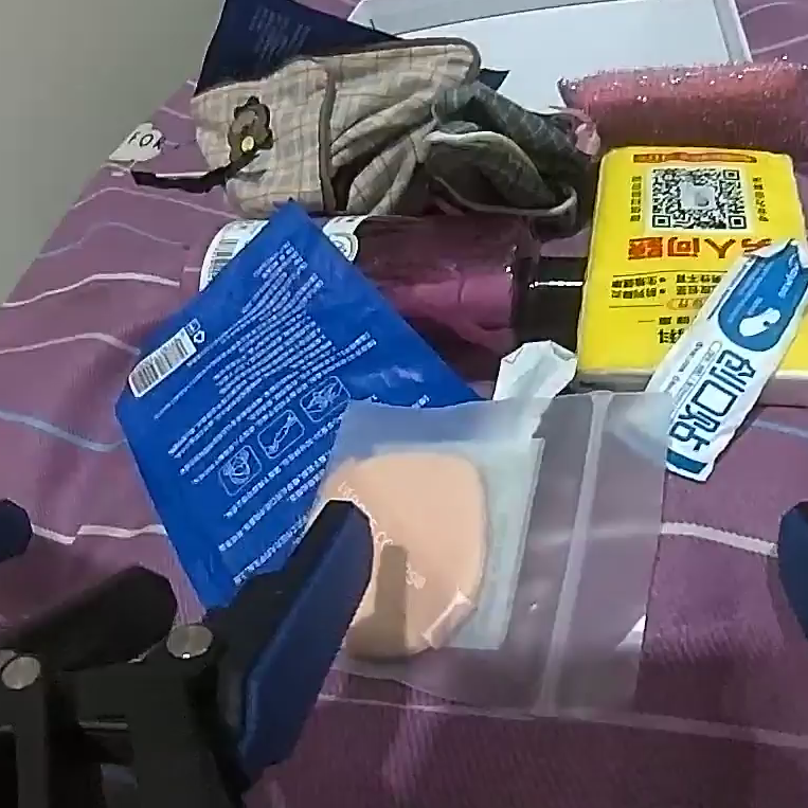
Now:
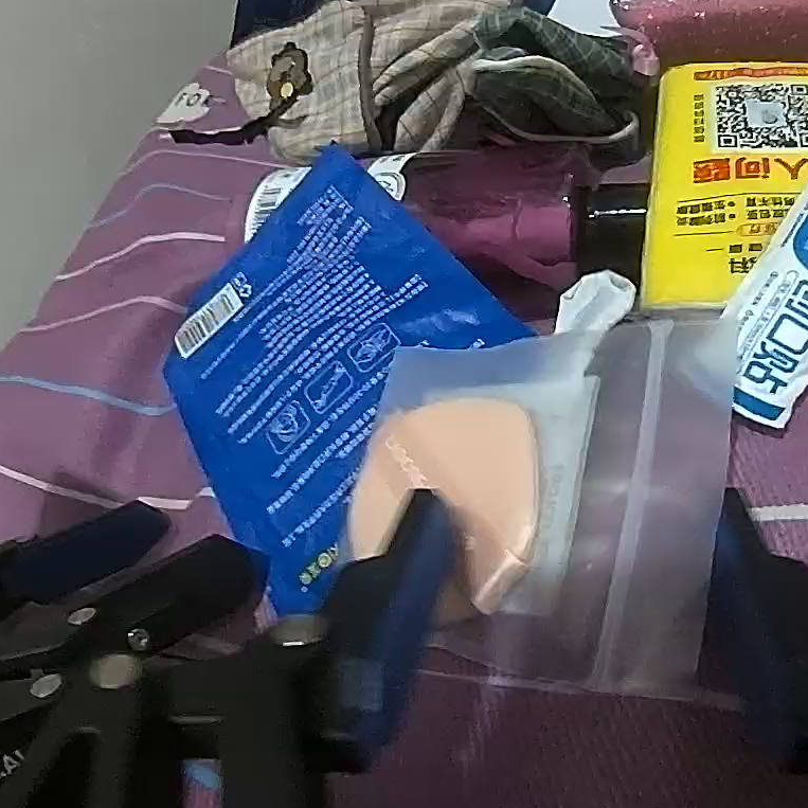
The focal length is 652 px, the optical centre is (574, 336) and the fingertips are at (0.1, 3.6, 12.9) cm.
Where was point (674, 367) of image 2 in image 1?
[612, 431]
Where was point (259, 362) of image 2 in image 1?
[213, 407]
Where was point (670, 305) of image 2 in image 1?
[603, 371]
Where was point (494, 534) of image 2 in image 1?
[443, 575]
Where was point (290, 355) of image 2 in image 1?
[243, 402]
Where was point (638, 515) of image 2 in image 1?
[579, 561]
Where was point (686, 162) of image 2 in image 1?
[622, 240]
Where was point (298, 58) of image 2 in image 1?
[260, 113]
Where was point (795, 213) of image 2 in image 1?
[721, 289]
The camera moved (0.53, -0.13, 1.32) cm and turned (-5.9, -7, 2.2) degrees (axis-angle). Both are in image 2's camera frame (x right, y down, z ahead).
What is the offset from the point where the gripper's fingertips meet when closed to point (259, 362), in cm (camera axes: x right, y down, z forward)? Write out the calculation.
Match in image 1: (213, 407)
Lens distortion: too large to triangulate
Estimated depth ≈ 17.3 cm
Right of the camera ≈ -9.1 cm
Down from the camera ≈ 0.8 cm
From the fingertips = (right, down, depth) - fingertips = (-9.1, 0.8, 17.3) - (0.1, 3.6, 12.9) = (-9.2, -2.8, 4.4) cm
Between the fingers? no
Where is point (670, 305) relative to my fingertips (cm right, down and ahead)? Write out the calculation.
Match in image 1: (603, 371)
Lens distortion: too large to triangulate
Estimated depth ≈ 15.2 cm
Right of the camera = (x - centre x) * depth / focal length = (670 - 574) * 15.2 / 652 = 2.2 cm
Down from the camera = (y - centre y) * depth / focal length = (305 - 336) * 15.2 / 652 = -0.7 cm
From the fingertips = (right, down, depth) - fingertips = (2.2, -0.7, 15.2) - (0.1, 3.6, 12.9) = (2.1, -4.3, 2.3) cm
Between the fingers? no
